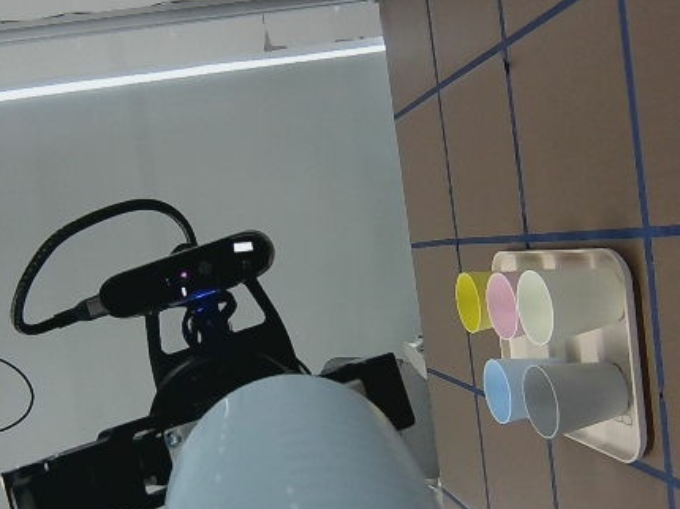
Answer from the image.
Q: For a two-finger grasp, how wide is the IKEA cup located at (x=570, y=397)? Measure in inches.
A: roughly 2.5 inches
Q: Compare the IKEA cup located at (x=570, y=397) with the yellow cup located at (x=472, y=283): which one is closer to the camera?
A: the IKEA cup
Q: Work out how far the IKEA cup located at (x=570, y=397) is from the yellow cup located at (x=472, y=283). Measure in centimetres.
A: roughly 22.9 centimetres
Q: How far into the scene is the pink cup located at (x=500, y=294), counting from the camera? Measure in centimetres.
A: roughly 82.3 centimetres
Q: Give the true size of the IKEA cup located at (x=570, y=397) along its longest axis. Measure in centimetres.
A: roughly 10.1 centimetres
